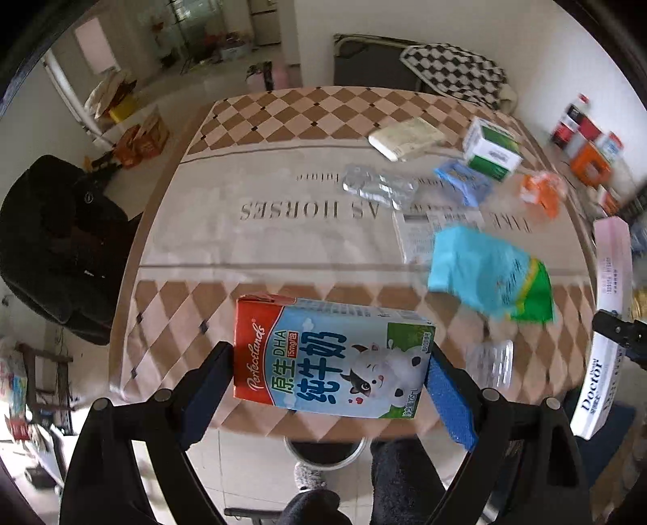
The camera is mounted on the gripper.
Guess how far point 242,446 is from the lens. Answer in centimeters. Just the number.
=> 75.8
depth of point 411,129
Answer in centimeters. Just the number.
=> 36.3
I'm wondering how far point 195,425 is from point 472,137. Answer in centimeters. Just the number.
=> 48.1
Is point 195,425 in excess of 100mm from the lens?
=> no
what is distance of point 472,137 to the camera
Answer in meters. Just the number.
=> 0.316
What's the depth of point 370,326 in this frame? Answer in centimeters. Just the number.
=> 9.9
